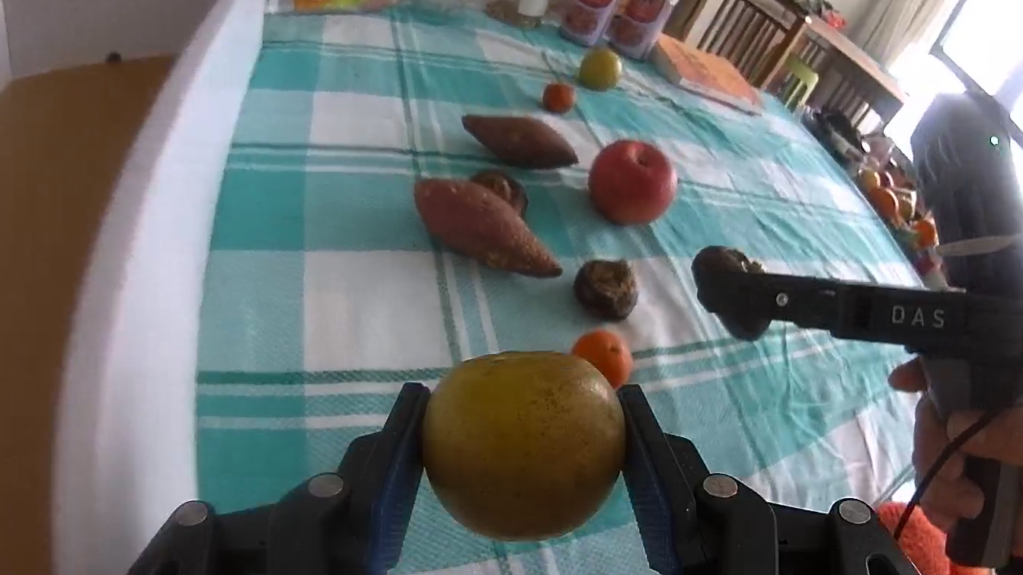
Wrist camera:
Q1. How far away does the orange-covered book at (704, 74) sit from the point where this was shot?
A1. around 65.4 centimeters

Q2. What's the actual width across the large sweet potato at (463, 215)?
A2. around 3.7 centimeters

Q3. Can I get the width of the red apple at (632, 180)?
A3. around 6.6 centimeters

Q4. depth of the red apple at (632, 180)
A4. around 32.2 centimeters

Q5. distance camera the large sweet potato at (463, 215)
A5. around 26.1 centimeters

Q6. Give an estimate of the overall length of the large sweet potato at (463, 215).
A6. around 9.5 centimeters

